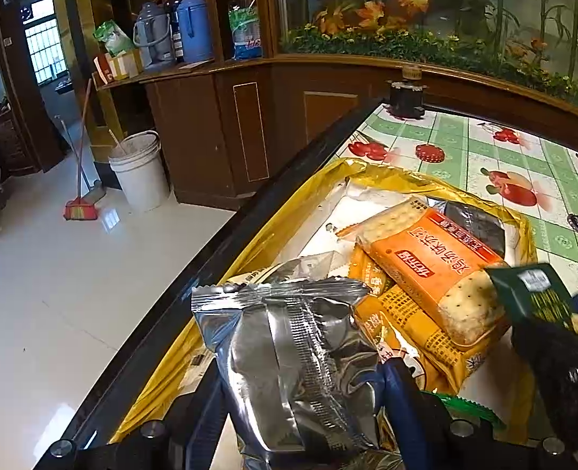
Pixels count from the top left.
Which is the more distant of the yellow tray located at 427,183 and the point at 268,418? yellow tray located at 427,183
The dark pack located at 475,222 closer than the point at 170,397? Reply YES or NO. NO
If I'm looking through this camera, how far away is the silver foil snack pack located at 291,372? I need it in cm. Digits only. 9.7
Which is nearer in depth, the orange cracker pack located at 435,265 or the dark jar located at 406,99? orange cracker pack
